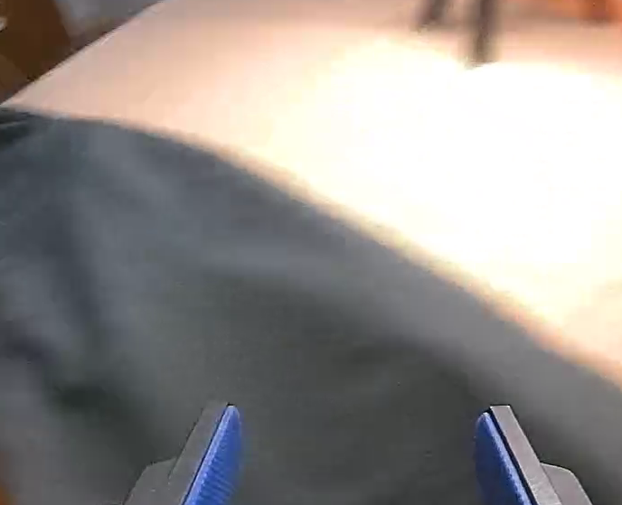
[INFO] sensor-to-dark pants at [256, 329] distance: 240 mm
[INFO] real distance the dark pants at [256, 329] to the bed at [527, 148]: 184 mm
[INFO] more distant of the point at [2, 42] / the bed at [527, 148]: the point at [2, 42]
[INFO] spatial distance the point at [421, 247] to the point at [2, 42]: 1623 mm
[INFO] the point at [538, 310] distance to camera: 239 mm
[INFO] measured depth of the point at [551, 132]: 306 mm
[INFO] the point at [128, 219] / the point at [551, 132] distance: 257 mm
